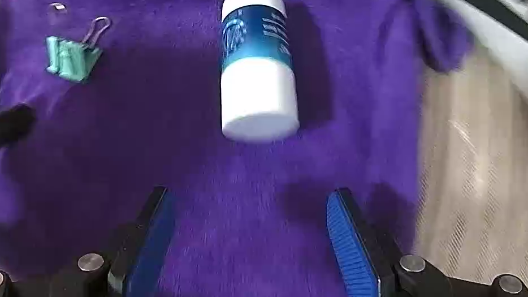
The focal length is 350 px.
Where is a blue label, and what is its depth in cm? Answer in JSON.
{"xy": [251, 29], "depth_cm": 16.8}
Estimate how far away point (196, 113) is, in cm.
19.3
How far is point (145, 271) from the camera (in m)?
0.077
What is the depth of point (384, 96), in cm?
15.3
